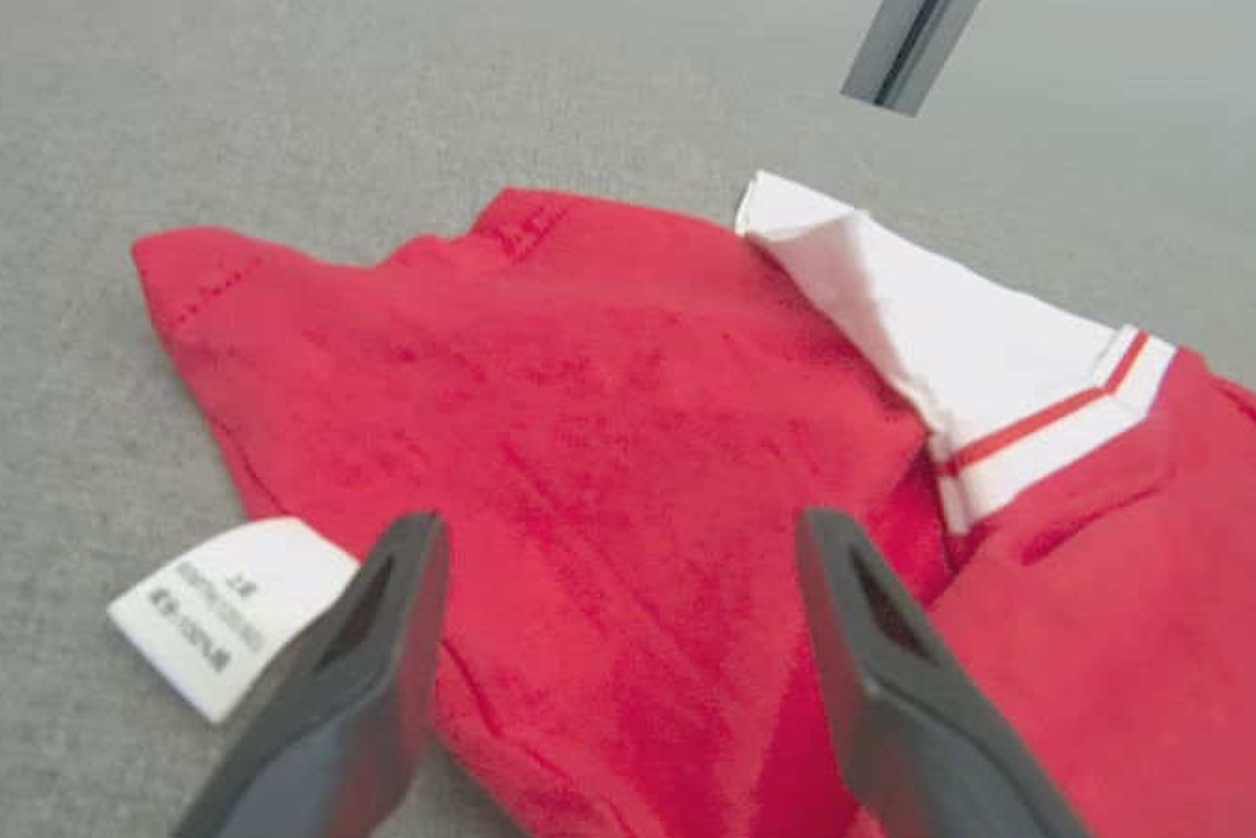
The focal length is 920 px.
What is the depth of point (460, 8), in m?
0.335
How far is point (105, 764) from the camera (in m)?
0.127
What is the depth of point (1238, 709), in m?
0.140
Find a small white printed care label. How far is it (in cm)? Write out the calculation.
Position in the image: (223, 612)
Edges: (159, 672), (300, 521)
Size in the image = sqrt((300 - 159)^2 + (672 - 521)^2) = 207 px
Real size ≈ 2.9 cm
Depth = focal length * real size / size in the image = 920 * 2.9 / 207 = 12.9 cm
